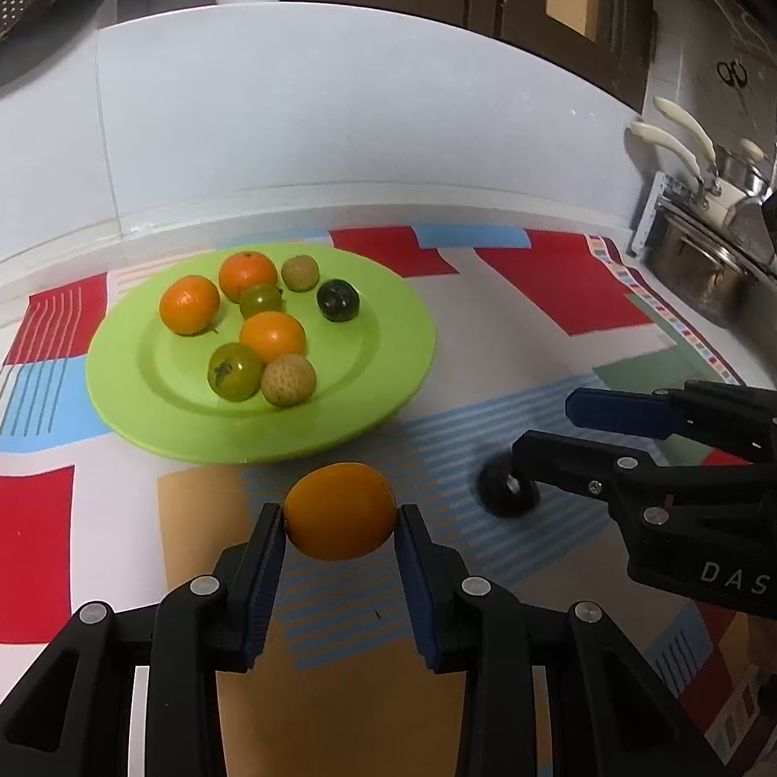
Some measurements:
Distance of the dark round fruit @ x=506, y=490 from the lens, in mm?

169 mm from the camera.

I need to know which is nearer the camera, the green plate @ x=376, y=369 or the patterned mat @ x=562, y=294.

Looks like the green plate.

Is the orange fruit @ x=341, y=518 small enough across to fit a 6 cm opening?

Yes.

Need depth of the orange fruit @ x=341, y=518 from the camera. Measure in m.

The depth is 0.104 m.

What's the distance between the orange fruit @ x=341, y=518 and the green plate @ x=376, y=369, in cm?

I get 11.6 cm.

